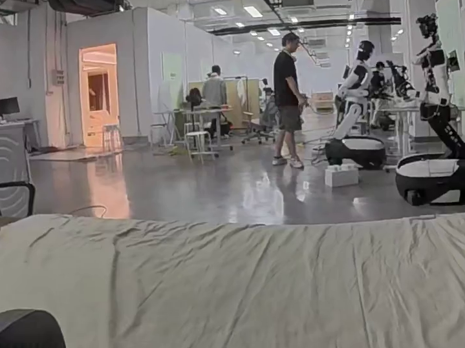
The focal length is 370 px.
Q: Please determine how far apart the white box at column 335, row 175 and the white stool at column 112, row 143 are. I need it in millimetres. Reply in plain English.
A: Measured point to point, the white box at column 335, row 175 and the white stool at column 112, row 143 are 5063 mm apart.
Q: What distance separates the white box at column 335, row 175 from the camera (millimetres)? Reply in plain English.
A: The distance from the camera to the white box at column 335, row 175 is 3621 mm.
